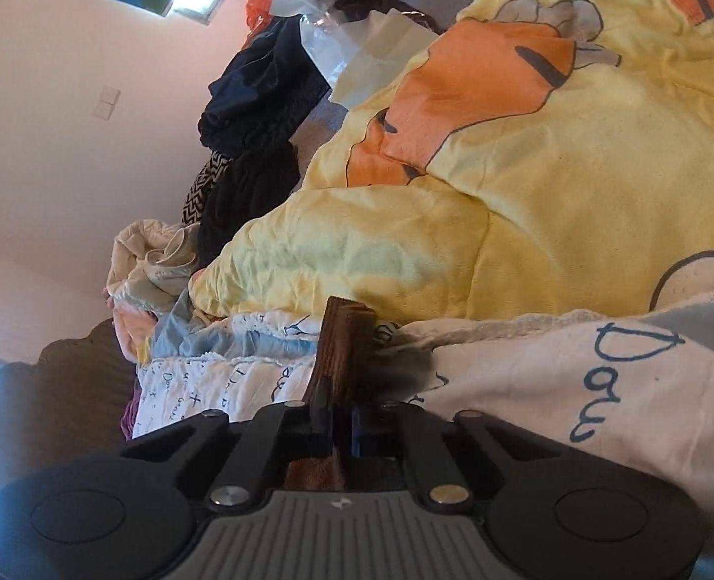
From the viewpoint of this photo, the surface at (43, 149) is 139.1 centimetres away.
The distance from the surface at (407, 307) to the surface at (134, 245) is 77.9 centimetres.
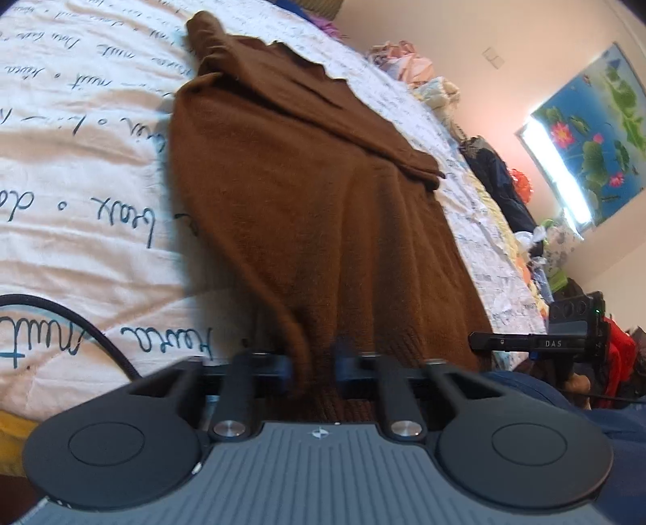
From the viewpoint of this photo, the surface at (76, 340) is 8.8 centimetres away.
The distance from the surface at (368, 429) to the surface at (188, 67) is 31.6 centimetres.
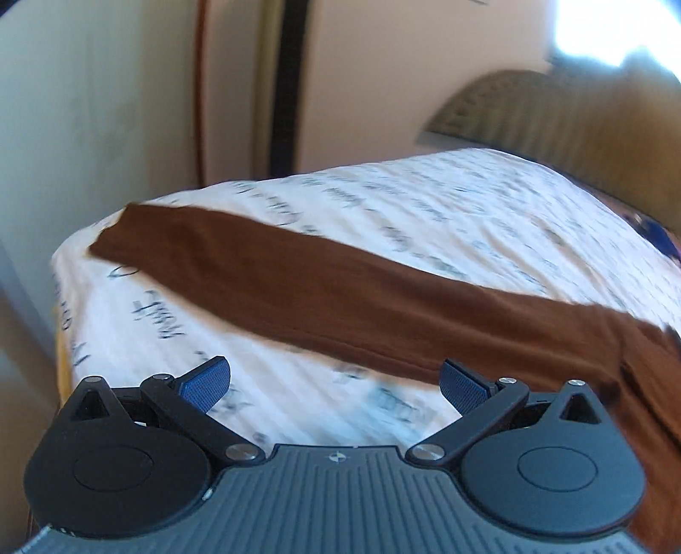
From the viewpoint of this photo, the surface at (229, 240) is 23.5 centimetres away.
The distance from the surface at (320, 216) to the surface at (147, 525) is 26.6 centimetres.
